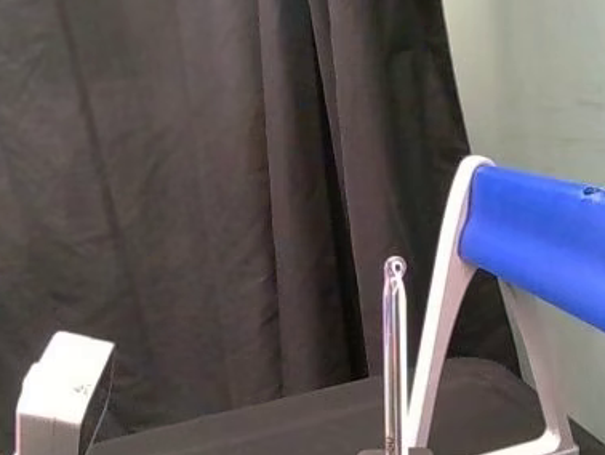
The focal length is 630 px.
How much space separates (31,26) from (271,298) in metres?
0.63

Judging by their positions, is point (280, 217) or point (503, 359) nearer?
point (280, 217)

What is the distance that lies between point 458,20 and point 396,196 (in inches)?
22.69

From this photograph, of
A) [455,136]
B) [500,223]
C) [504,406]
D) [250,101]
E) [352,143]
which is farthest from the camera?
[250,101]

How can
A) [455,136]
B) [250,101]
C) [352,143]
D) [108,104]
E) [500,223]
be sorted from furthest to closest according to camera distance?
[108,104] > [250,101] > [455,136] > [352,143] > [500,223]

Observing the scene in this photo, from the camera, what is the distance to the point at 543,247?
1.203ft

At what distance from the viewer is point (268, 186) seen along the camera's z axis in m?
1.07

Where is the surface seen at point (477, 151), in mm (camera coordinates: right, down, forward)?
(360, -156, 1269)

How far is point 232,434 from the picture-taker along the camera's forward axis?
0.66 meters

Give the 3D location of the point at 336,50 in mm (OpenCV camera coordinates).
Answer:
(47, -235, 843)

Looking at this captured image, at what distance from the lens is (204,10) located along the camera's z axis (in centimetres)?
108.2

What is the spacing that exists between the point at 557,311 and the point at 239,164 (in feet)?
2.01

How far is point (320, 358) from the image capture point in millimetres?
1039

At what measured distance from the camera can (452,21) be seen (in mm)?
1275

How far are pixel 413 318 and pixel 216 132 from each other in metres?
0.47

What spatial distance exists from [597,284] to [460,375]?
16.28 inches

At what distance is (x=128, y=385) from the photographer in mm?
1249

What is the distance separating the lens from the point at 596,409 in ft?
3.33

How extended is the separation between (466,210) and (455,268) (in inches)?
1.76

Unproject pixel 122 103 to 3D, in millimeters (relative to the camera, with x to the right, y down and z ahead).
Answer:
(-314, -218, 1144)

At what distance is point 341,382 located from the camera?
3.463 ft

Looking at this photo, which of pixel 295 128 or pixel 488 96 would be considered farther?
pixel 488 96
